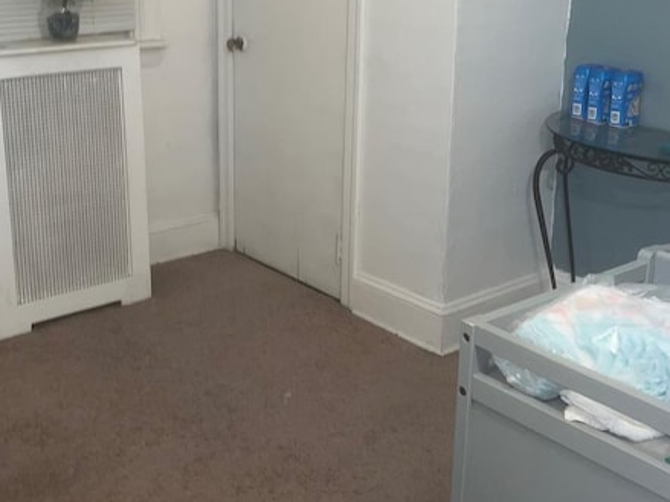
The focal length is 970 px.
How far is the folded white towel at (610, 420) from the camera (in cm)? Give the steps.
Endpoints: (562, 404), (660, 437)
Real size ≈ 13.8 cm
Size in the image = √((660 − 562)² + (437 − 404)²) = 103 px
Depth = focal length × real size / size in the image = 970 × 13.8 / 103 = 130.0 cm
